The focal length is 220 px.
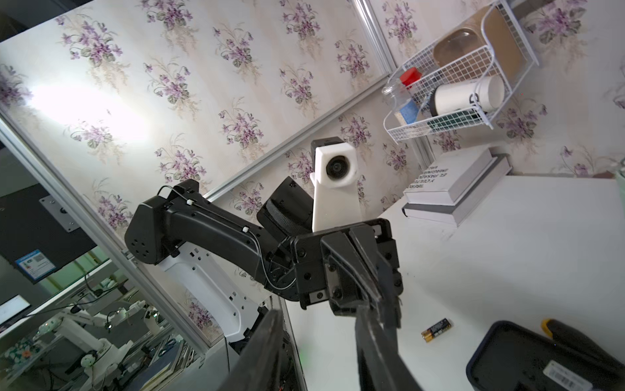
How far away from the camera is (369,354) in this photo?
70mm

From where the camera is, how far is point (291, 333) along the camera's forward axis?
57.5cm

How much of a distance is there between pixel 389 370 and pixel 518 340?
0.353 metres

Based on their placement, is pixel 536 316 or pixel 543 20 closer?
pixel 536 316

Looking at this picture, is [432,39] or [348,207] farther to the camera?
[432,39]

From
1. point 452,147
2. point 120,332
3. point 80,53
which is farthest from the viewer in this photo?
point 120,332

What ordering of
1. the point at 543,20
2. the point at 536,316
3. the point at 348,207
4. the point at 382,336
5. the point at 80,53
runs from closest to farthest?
the point at 382,336 → the point at 348,207 → the point at 536,316 → the point at 543,20 → the point at 80,53

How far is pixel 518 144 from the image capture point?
58.3cm

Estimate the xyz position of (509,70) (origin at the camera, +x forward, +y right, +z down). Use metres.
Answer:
(0.445, 0.401, -0.238)

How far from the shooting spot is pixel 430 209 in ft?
2.001

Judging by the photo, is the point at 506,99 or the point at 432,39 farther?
the point at 432,39

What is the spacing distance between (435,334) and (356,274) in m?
0.337

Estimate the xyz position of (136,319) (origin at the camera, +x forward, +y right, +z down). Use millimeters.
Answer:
(1054, -823, 542)

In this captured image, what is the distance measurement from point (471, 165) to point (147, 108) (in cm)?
88.5

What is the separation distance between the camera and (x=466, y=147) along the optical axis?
0.728 m

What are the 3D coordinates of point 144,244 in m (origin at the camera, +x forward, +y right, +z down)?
(0.346, -0.259, 0.070)

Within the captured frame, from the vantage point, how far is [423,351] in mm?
369

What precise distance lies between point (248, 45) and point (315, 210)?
2.185ft

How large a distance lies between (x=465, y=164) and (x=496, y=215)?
149 mm

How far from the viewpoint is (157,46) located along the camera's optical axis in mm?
598

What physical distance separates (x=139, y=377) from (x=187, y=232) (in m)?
0.912

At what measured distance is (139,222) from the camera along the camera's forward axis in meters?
0.331

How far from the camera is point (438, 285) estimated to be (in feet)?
1.489
